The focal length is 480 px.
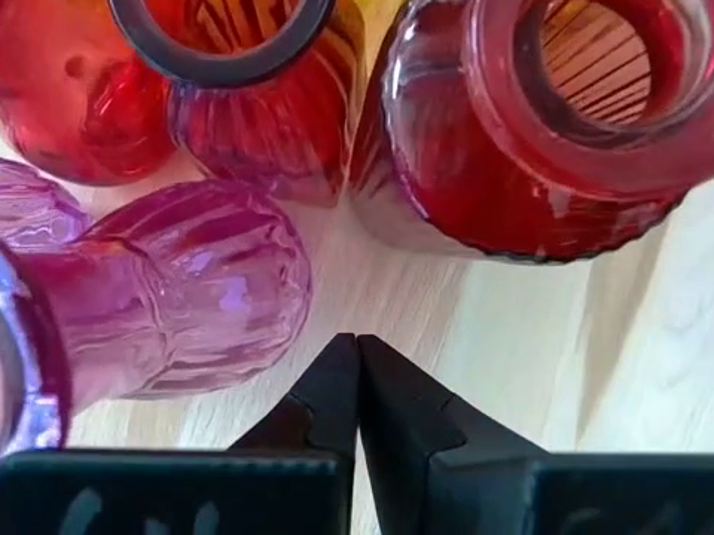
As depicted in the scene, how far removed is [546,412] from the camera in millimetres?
238

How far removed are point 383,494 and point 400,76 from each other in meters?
0.066

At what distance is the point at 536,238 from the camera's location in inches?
2.82

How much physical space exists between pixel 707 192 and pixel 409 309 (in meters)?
0.149

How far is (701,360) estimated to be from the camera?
0.788ft

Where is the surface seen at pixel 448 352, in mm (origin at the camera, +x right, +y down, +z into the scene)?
(43, 41, 234)

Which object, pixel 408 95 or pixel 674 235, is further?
pixel 674 235

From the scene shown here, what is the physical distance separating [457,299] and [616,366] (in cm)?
8.2

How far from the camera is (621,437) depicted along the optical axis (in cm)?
24.0

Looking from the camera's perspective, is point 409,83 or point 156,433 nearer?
point 409,83

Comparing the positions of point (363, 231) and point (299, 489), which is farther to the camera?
point (363, 231)

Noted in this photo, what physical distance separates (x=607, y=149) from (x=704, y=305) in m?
0.229

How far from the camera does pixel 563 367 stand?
0.237 meters

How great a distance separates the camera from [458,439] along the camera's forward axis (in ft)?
0.203

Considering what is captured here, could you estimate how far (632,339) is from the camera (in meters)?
0.238

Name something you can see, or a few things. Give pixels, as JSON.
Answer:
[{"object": "ribbed red glass vase", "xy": [537, 125]}, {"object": "ribbed pink glass vase", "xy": [188, 290]}]

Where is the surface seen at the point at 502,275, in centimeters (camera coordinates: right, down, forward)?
(6.8, 0.4, 23.4)

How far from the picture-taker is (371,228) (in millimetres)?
230
